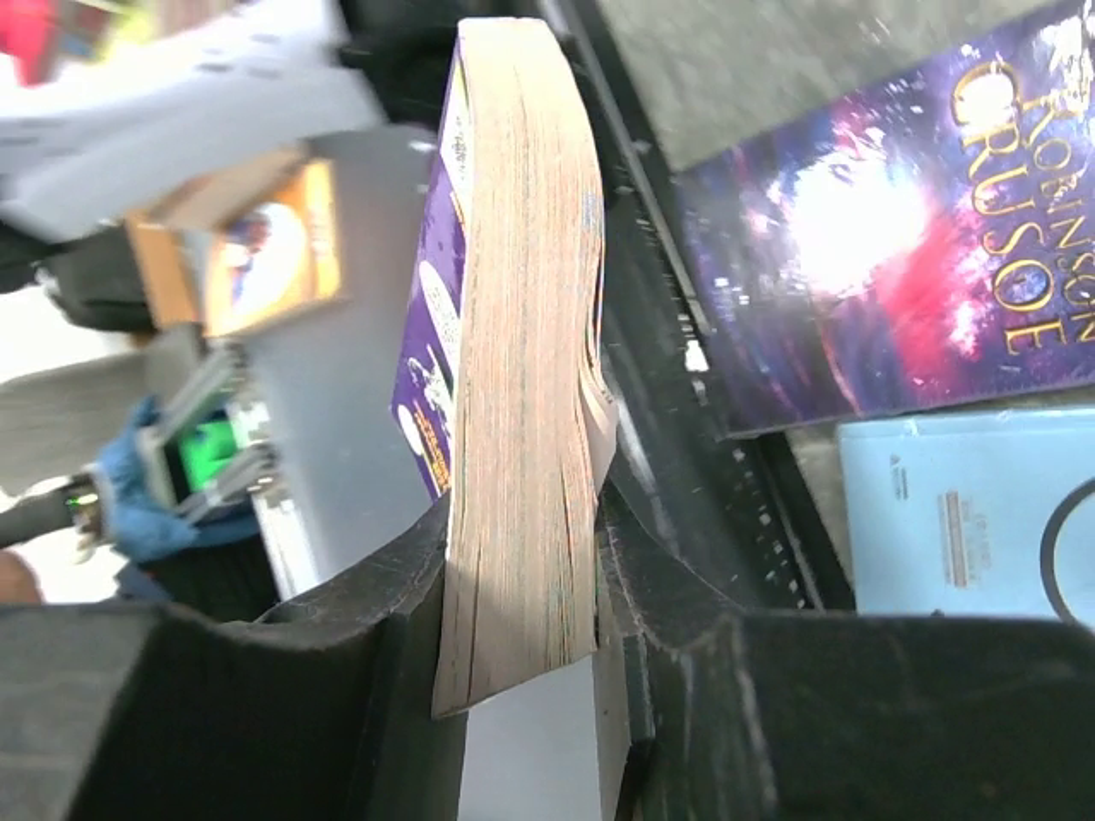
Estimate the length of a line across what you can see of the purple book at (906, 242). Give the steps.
Actual size ≈ 14.9 cm
Opposite edges: (881, 82), (933, 406)
Size in pixels = sqrt((933 - 881)^2 + (406 - 82)^2) = 328 px
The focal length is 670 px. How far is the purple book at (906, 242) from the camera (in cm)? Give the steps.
Distance = focal length * actual size / size in pixels = 670 * 14.9 / 328 = 30.4 cm
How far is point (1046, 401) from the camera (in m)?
0.284
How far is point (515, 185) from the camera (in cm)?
12.0
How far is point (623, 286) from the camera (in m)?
0.424
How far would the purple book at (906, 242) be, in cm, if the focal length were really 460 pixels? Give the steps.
Distance = focal length * actual size / size in pixels = 460 * 14.9 / 328 = 20.9 cm
